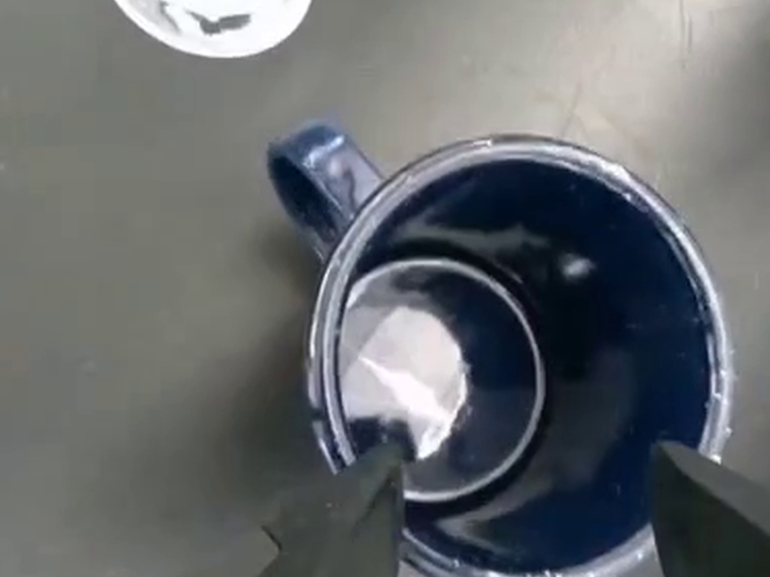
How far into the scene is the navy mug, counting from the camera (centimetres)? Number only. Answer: 20.5
